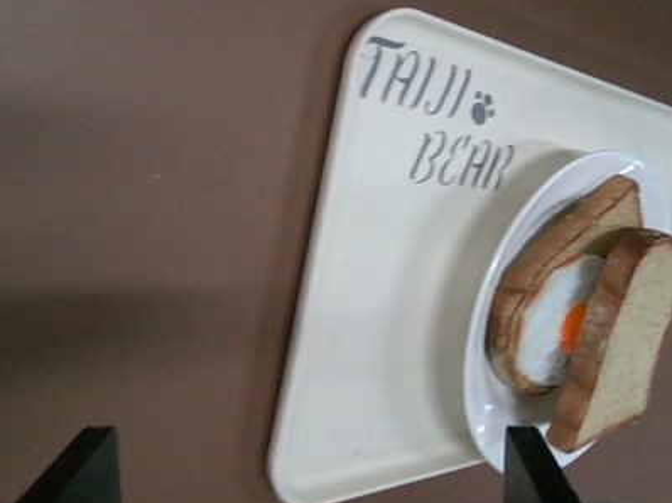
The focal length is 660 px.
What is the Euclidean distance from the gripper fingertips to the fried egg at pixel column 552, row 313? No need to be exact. 28 centimeters
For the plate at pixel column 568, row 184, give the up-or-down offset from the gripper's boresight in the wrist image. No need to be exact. 5 centimeters up
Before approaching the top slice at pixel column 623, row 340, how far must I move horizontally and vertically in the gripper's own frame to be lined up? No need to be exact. 18 centimeters right; 5 centimeters down
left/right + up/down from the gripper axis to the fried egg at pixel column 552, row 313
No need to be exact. 13 centimeters right; 3 centimeters down
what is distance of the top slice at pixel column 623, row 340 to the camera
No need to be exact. 41 centimeters
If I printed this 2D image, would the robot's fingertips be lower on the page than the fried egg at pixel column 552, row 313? yes
